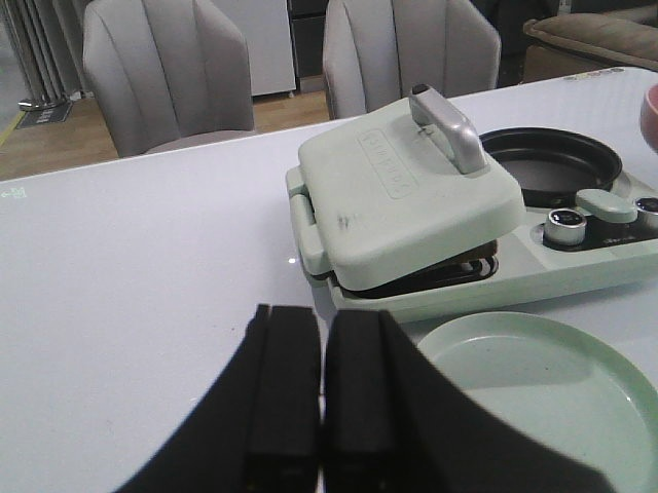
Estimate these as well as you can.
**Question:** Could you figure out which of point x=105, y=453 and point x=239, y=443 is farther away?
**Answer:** Of the pair point x=105, y=453 and point x=239, y=443, the one farther out is point x=105, y=453.

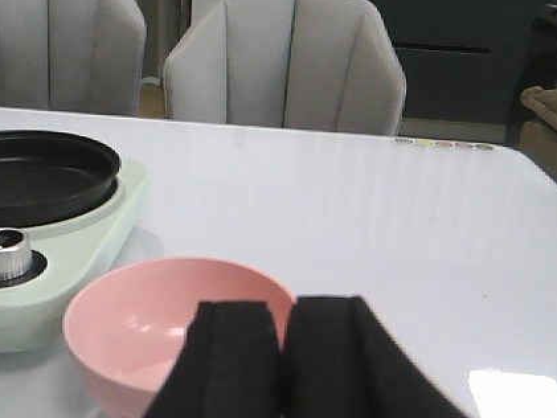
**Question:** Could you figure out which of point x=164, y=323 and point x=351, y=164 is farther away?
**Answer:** Of the pair point x=164, y=323 and point x=351, y=164, the one farther out is point x=351, y=164.

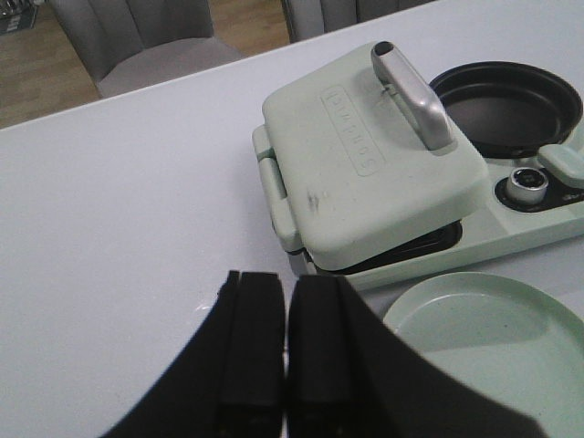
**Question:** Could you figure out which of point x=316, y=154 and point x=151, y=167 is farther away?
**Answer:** Of the pair point x=316, y=154 and point x=151, y=167, the one farther out is point x=151, y=167.

